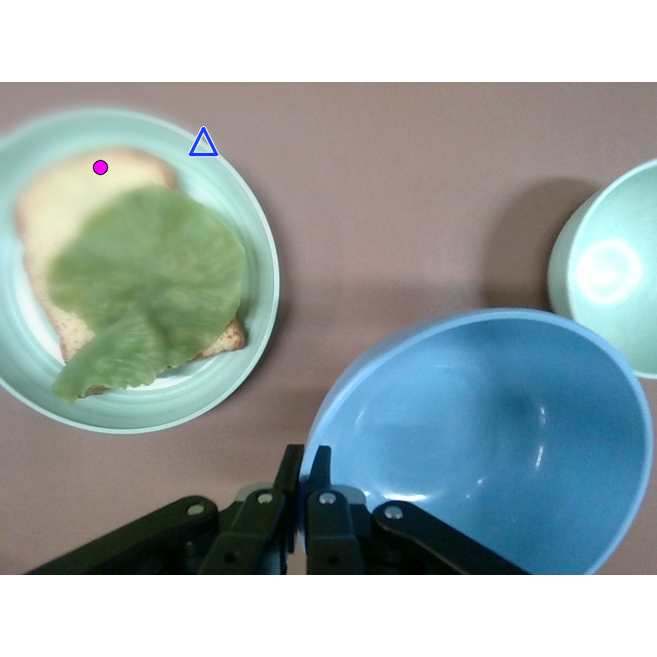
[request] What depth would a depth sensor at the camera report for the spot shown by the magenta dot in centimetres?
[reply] 24.0 cm
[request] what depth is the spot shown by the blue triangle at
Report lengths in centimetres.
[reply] 23.9 cm
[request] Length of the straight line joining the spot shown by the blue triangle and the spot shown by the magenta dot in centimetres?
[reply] 6.6 cm
